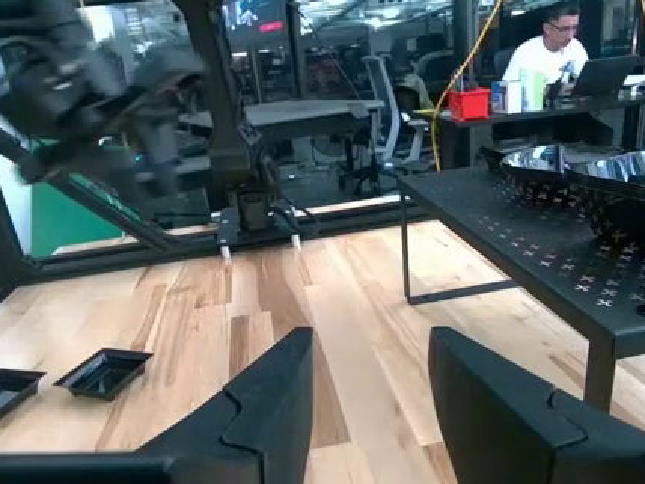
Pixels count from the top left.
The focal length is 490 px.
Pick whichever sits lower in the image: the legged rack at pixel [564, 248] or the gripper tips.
The gripper tips.
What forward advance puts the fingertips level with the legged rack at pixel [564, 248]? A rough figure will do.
About 6 in.
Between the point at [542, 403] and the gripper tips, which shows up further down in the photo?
The point at [542, 403].
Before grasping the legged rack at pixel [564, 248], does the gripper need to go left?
No.
